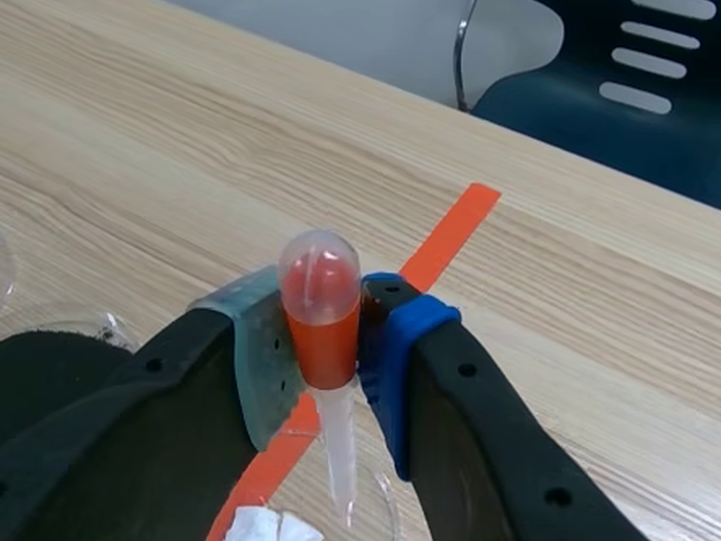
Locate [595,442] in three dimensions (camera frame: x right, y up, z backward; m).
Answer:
(0.105, -0.077, -0.279)

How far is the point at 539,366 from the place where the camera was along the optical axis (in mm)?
305

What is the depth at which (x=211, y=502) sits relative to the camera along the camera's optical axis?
0.09m

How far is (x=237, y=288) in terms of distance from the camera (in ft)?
0.35

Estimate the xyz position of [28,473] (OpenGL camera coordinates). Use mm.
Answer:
(-33, -20, -65)

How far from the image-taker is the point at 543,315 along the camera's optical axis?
1.068ft

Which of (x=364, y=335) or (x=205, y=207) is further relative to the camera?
(x=205, y=207)

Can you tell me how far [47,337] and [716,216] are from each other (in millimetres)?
378

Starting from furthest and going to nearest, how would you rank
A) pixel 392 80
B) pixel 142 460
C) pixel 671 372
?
pixel 392 80 → pixel 671 372 → pixel 142 460

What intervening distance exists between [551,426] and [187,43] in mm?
389

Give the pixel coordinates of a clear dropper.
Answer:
(320, 319)

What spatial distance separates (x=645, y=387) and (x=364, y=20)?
867 mm

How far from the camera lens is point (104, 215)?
0.37m

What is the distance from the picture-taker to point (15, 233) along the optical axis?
358 mm

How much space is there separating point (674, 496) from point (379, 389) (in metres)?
0.22

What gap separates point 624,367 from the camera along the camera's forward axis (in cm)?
30.5

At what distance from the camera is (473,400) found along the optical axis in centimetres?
7.9

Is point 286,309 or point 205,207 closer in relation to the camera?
point 286,309
